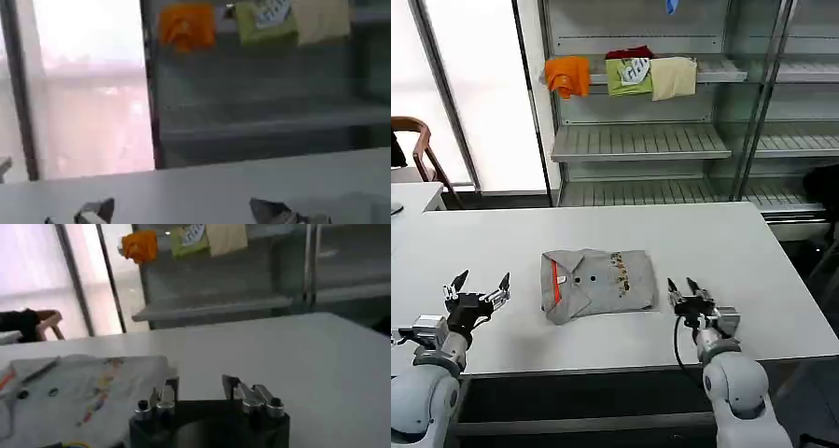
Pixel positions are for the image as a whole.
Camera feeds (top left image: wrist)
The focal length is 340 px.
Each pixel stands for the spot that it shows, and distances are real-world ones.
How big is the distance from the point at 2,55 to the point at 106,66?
548 millimetres

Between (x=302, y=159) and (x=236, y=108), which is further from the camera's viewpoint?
(x=236, y=108)

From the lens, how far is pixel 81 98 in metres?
1.729

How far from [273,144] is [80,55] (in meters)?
1.056

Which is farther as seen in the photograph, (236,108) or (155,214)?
(236,108)

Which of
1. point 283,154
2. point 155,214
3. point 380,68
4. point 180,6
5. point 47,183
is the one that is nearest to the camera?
point 155,214

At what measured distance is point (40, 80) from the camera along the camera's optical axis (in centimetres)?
169.7

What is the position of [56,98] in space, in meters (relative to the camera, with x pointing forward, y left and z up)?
(1.721, 0.741, 0.071)

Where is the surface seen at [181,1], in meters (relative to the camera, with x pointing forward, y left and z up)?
(1.512, 0.067, 0.493)

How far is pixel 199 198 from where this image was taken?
522 mm

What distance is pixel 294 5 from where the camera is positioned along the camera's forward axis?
1171mm

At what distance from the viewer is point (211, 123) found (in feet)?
4.144

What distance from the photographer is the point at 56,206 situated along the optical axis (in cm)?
51.5

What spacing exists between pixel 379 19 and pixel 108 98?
1229 millimetres

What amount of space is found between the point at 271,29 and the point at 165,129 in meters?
0.500

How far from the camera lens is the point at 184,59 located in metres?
1.519

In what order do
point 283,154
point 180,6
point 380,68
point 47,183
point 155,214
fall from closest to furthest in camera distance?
point 155,214 → point 47,183 → point 180,6 → point 380,68 → point 283,154

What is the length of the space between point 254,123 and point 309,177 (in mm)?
660

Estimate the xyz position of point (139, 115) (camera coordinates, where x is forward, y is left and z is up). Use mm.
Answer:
(1760, 299, -17)

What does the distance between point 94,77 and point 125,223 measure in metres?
1.374

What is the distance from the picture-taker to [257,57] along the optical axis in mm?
1559

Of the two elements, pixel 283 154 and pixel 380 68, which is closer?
pixel 380 68

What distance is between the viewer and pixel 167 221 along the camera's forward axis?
0.455m
